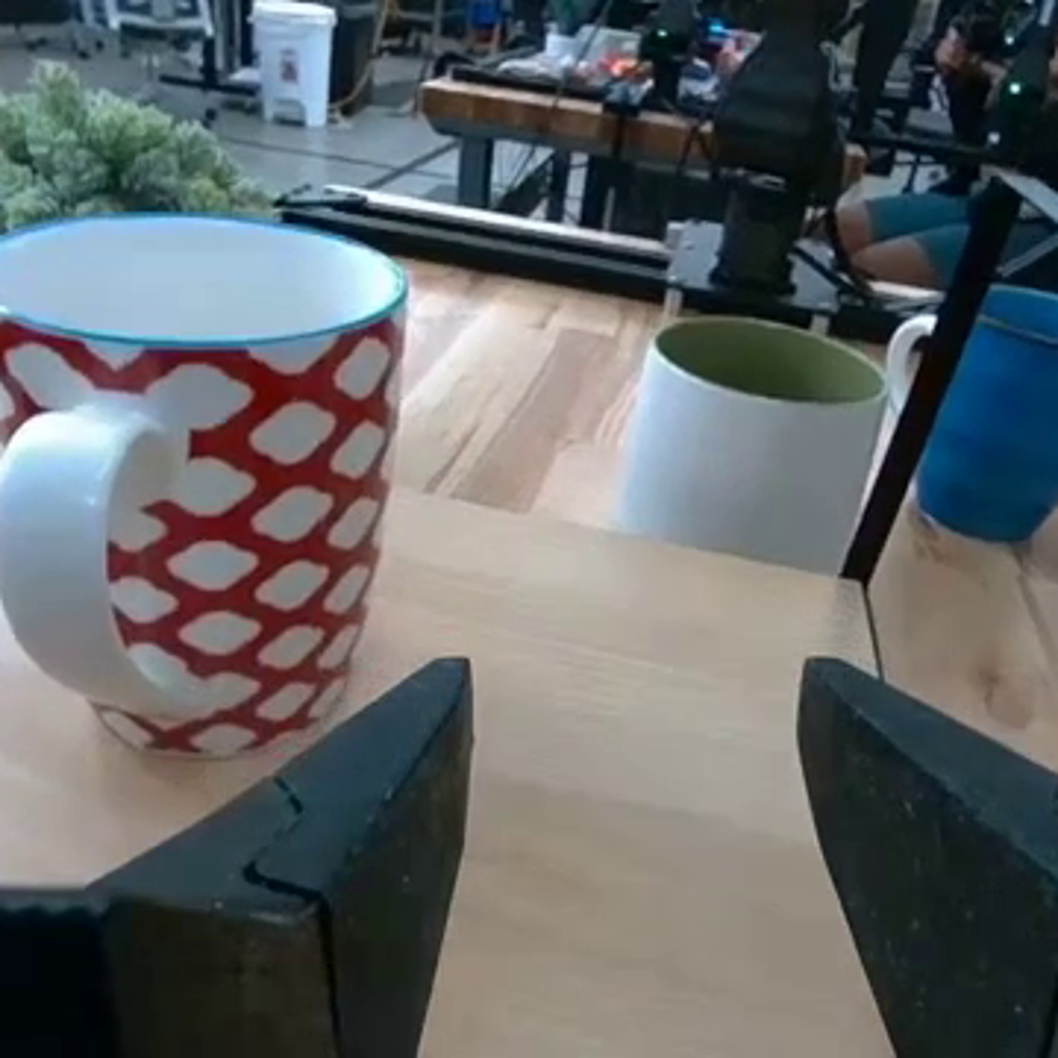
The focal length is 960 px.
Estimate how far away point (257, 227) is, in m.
0.220
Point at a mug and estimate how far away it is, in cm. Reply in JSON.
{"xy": [139, 489], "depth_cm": 16.7}
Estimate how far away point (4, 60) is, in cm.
451.6
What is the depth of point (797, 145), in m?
0.630
